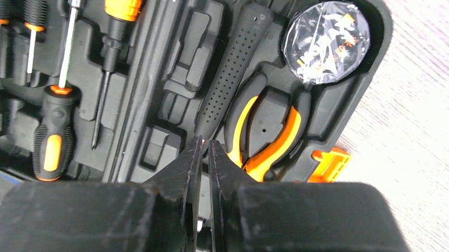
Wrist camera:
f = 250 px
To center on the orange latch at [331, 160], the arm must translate right.
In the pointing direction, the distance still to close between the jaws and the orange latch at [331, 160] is 23 millimeters.
